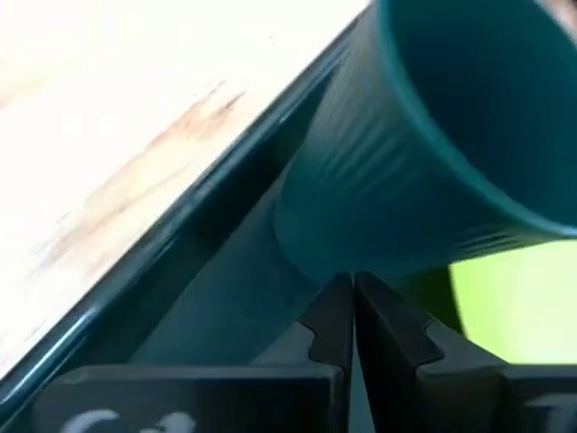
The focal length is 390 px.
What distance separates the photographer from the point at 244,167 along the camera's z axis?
154mm

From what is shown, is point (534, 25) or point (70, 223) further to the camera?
point (70, 223)

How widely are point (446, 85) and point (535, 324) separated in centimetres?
14.5

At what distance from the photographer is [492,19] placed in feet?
0.359

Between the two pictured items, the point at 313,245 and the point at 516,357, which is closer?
the point at 313,245

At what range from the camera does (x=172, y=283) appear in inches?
5.45

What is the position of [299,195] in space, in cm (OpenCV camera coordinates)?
(0.4, -0.7, 12.7)

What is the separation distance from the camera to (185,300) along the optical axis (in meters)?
0.144

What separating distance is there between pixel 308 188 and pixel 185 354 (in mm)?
72

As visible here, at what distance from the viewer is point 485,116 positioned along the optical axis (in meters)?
0.126

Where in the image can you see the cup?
(457,144)

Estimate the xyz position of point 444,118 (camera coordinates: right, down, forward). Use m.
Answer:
(0.055, -0.034, 0.133)

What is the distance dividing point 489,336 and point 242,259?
12.1 cm

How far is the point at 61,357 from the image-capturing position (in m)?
0.110

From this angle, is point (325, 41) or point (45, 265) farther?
point (325, 41)

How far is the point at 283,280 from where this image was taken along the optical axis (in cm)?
15.9

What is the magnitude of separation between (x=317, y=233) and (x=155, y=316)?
63 mm

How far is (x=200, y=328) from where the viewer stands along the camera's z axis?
0.142 meters
